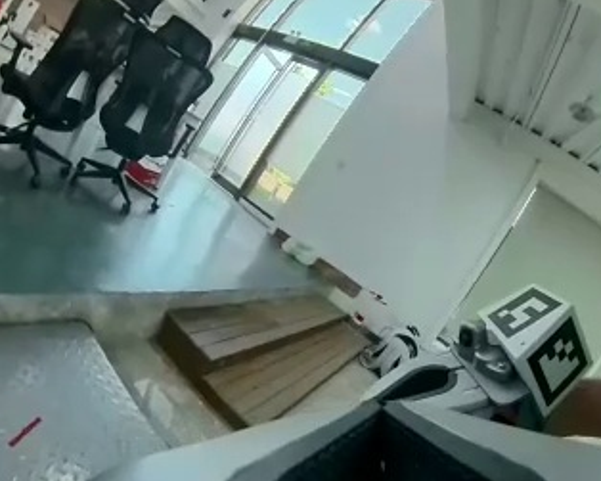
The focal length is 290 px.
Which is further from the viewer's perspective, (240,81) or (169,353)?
(240,81)

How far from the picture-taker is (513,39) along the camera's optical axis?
61.73 inches

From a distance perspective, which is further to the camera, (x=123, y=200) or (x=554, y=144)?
(x=554, y=144)

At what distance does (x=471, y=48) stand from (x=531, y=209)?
1.78 meters

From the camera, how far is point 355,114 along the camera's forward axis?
3448mm

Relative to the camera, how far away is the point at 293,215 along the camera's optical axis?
144.01 inches

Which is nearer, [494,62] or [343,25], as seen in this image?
[494,62]

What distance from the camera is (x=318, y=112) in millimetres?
4086

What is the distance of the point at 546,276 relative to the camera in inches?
90.60

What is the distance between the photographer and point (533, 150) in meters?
2.36

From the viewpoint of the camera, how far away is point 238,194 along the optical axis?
4466 mm

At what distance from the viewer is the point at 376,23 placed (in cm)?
382.6

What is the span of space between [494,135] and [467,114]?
386 millimetres

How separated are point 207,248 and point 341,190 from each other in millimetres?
1828

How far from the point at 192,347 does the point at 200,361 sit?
7.1cm

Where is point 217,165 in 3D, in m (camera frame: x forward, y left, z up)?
(4.816, 1.378, 1.215)

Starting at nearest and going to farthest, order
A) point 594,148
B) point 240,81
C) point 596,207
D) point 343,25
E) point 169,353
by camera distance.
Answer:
1. point 169,353
2. point 594,148
3. point 596,207
4. point 343,25
5. point 240,81

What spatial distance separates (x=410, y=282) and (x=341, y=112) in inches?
100.62

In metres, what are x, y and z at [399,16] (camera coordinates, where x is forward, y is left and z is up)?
(3.663, -1.283, 3.457)

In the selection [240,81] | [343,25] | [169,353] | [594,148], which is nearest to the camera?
[169,353]

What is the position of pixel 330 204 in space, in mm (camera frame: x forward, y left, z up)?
(3442, -342, 436)

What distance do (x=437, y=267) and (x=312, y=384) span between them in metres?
1.90

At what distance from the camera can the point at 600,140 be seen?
1630mm
